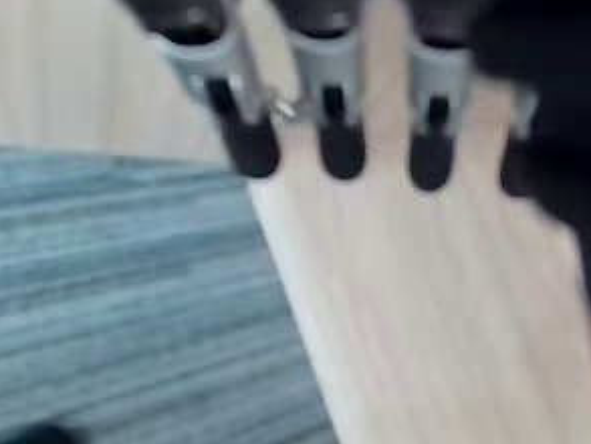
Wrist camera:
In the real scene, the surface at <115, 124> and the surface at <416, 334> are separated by 329 mm, point to point.
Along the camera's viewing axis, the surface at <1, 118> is 534 mm out.
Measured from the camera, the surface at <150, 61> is 465 mm away.
